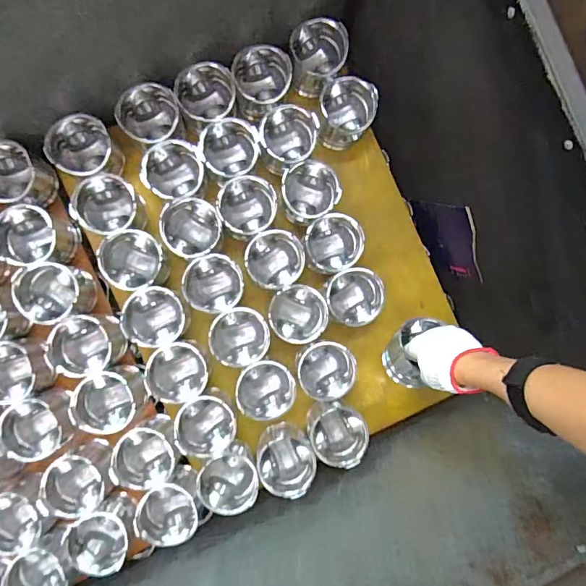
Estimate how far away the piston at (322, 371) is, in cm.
69.4
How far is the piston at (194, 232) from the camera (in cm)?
68.0
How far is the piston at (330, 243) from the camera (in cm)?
70.0
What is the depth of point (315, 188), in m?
0.658
